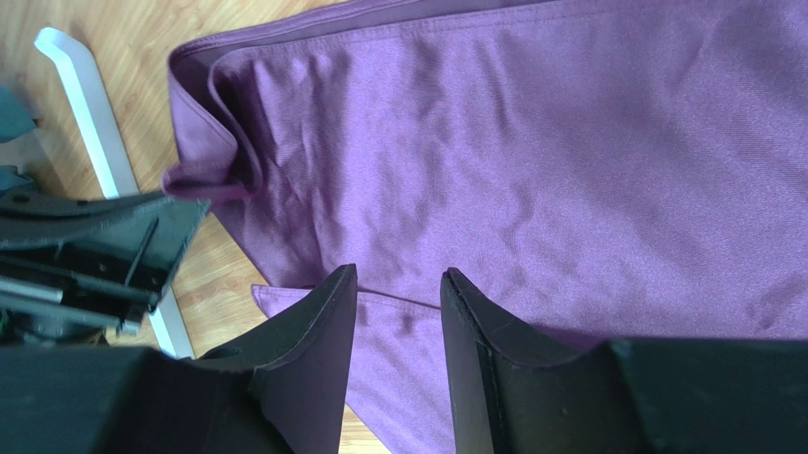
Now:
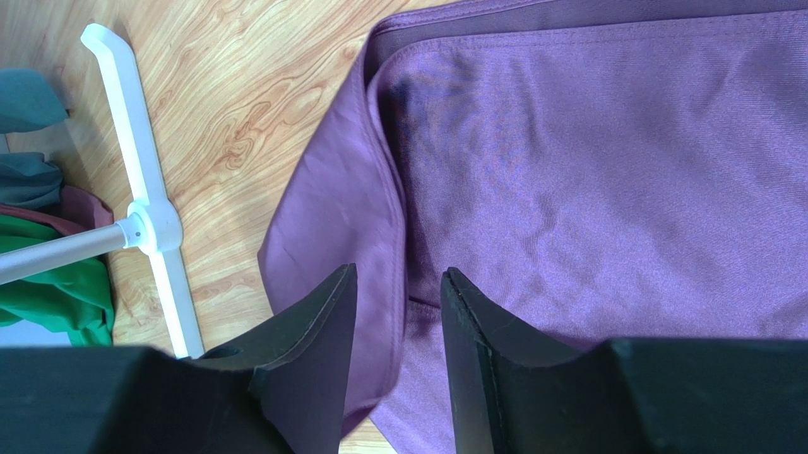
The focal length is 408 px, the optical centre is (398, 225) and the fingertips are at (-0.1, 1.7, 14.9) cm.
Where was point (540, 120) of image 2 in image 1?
[510, 104]
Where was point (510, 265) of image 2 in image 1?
[490, 258]
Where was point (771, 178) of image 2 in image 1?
[753, 153]
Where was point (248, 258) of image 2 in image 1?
[228, 262]
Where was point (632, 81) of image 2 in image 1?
[603, 57]
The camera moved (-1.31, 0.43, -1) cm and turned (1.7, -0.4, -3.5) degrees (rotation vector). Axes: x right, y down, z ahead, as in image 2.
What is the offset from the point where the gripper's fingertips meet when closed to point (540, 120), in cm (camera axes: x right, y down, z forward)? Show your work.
Match in image 1: (510, 104)
Lens distortion: small
With the camera's turn undone = (510, 104) rotated by (-1.7, 0.4, 3.5) degrees = (519, 124)
Shift in x = 519 − 540 = -21 px
Pixels from centre = 519 − 398 = 121 px
Depth = (focal length × move right − pixels from centre × move ahead) / shift = (408 × (-1.31) − 121 × (-1)) / (-21) = (-534.48 − (-121)) / (-21) = -413.48 / (-21) = 19.7 cm
Right of the camera = (x − centre x) × depth / focal length = (540 − 398) × 19.7 / 408 = 6.9 cm
Down from the camera = (y − centre y) × depth / focal length = (120 − 225) × 19.7 / 408 = -5.1 cm
From the fingertips = (right, down, depth) − fingertips = (6.9, -5.1, 19.7) − (-0.1, 1.7, 14.9) = (7.0, -6.8, 4.8) cm
Between the fingers? no
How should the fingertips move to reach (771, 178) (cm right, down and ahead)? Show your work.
Match in image 1: (753, 153)
Lens distortion: small
With the camera's turn undone = (753, 153) rotated by (-1.7, 0.4, 3.5) degrees = (760, 187)
Shift in x = 760 − 771 = -11 px
Pixels from centre = 760 − 398 = 362 px
Depth = (focal length × move right − pixels from centre × move ahead) / shift = (408 × (-1.31) − 362 × (-1)) / (-11) = (-534.48 − (-362)) / (-11) = -172.48 / (-11) = 15.7 cm
Right of the camera = (x − centre x) × depth / focal length = (771 − 398) × 15.7 / 408 = 14.4 cm
Down from the camera = (y − centre y) × depth / focal length = (178 − 225) × 15.7 / 408 = -1.8 cm
From the fingertips = (right, down, depth) − fingertips = (14.4, -1.8, 15.7) − (-0.1, 1.7, 14.9) = (14.5, -3.5, 0.8) cm
Between the fingers? no
